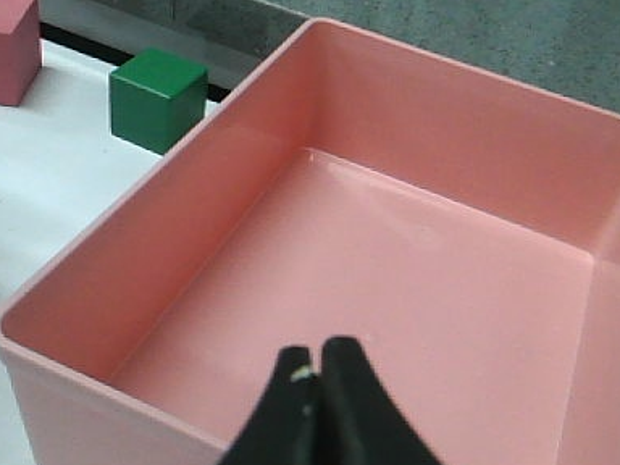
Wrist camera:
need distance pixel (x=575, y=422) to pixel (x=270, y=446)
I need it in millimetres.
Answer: 357
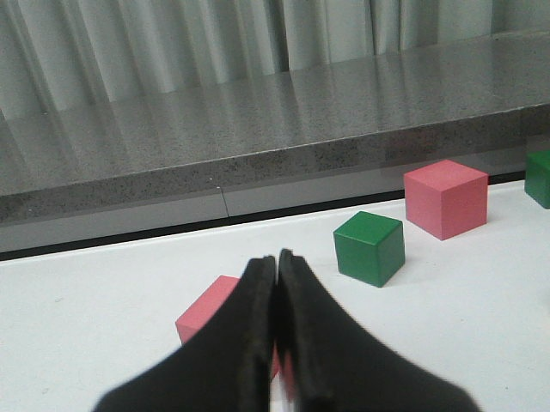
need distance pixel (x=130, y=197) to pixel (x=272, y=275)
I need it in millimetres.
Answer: 485
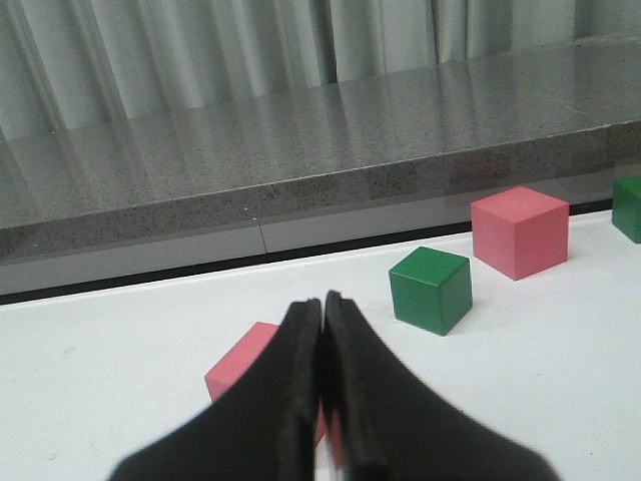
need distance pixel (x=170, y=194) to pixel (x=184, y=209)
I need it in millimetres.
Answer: 29
